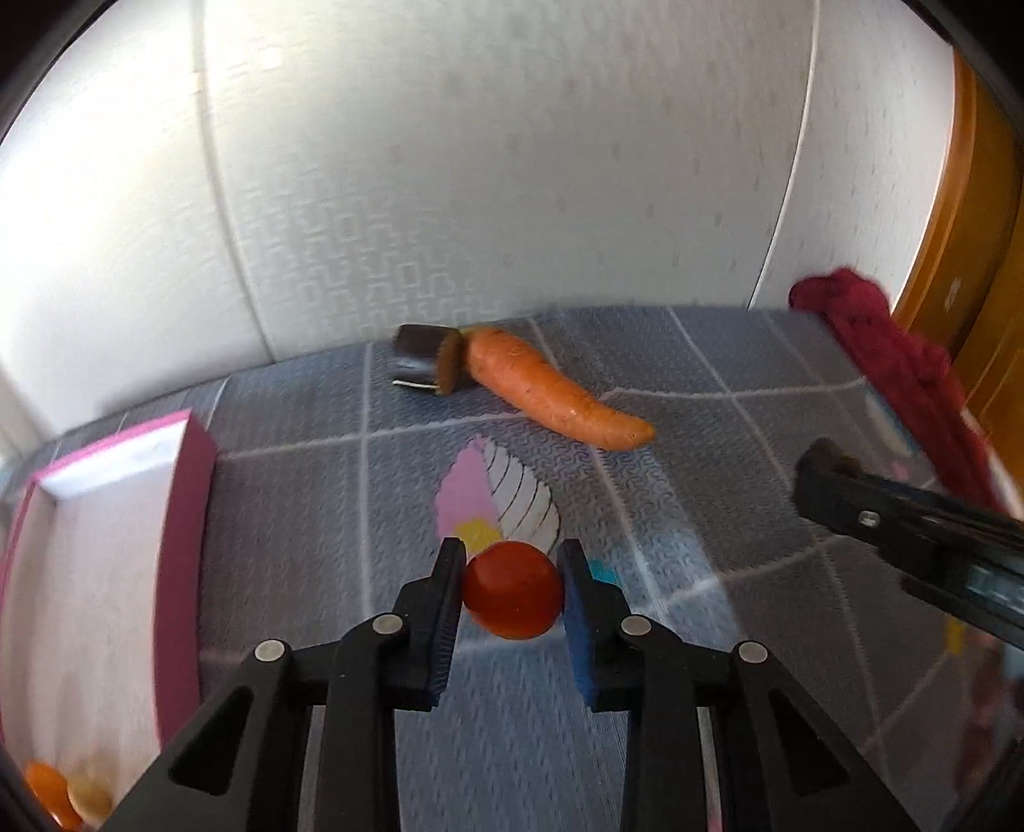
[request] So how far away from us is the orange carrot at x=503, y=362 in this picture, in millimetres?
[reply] 178 mm, roughly.
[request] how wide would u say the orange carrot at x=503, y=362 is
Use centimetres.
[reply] Probably around 2.4 cm.
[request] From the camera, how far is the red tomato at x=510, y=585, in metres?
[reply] Looks like 0.099 m.
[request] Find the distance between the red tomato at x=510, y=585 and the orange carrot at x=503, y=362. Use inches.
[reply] It comes to 4.3 in.
